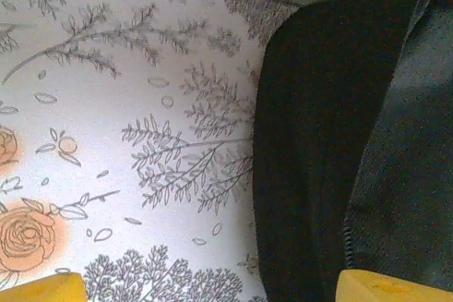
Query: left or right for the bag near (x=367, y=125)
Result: right
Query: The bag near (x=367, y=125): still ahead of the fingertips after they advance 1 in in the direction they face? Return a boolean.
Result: true
